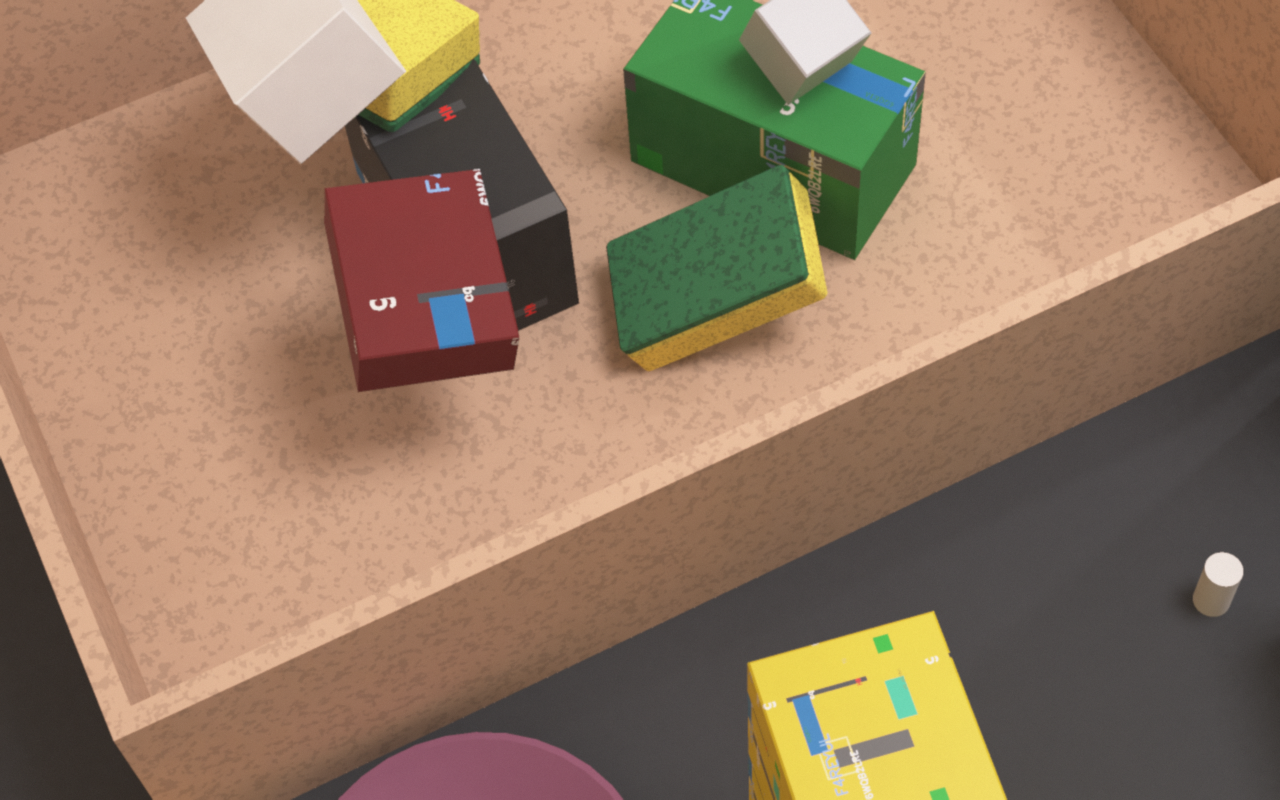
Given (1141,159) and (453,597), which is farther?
(1141,159)

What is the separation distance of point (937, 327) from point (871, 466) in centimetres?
12.1

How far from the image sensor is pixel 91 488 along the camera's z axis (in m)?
1.005

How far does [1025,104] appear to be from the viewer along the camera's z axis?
1094mm

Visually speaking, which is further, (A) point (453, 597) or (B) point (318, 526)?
(B) point (318, 526)

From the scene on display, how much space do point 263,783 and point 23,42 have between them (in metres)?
0.394

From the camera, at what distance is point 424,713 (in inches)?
36.23

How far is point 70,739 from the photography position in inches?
37.19

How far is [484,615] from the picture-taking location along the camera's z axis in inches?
34.41

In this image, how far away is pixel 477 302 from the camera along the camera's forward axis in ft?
3.027

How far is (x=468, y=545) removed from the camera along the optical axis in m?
0.981

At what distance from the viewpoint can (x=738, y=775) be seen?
922mm

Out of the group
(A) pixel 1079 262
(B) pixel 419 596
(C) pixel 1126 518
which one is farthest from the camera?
(A) pixel 1079 262

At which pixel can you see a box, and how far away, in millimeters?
(420, 280), 924 millimeters

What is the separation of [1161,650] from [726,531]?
0.198m

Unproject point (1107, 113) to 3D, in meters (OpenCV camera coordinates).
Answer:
(0.234, -0.143, 1.088)

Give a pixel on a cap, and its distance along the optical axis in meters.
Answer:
(1217, 584), 0.923 meters

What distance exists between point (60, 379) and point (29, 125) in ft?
0.487

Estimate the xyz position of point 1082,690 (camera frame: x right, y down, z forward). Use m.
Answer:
(0.190, 0.125, 0.934)
